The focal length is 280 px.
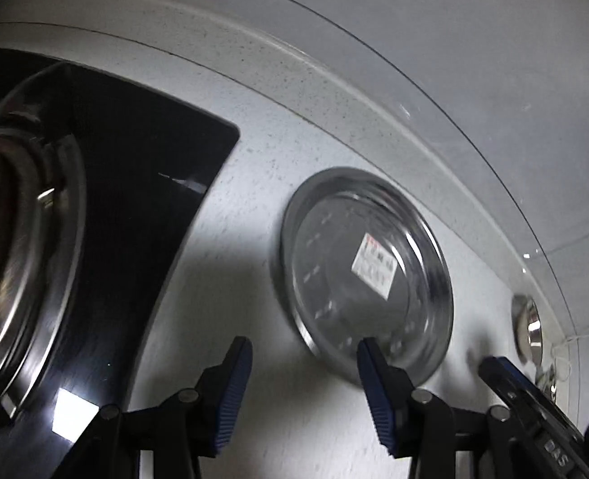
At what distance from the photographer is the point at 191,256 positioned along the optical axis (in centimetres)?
14.1

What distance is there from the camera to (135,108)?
15.1 centimetres

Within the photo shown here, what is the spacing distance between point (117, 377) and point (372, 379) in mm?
109

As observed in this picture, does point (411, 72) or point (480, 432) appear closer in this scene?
point (480, 432)

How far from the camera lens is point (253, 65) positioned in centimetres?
20.1

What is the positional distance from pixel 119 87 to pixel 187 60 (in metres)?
0.07

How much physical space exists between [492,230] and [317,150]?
0.24 metres

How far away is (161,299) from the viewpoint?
123 millimetres

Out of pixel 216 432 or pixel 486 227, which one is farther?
pixel 486 227

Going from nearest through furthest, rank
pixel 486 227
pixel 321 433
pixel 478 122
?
pixel 321 433, pixel 478 122, pixel 486 227

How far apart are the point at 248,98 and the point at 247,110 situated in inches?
0.64

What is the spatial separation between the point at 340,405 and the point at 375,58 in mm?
256

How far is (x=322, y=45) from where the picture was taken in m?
0.18

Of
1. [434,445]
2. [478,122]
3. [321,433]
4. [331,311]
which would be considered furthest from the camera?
[478,122]

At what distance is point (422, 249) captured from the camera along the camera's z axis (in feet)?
0.77

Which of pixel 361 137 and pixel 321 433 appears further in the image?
pixel 361 137

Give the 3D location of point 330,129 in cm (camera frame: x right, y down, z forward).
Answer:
(3.2, -10.3, 24.0)

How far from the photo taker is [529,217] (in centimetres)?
25.4

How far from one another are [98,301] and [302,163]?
0.17 m

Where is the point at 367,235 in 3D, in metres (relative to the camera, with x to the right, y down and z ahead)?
(0.058, -0.004, 0.215)

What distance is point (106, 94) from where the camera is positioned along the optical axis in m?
0.14

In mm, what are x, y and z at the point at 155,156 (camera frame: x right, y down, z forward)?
(-84, -52, 147)

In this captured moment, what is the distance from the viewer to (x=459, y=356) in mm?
223
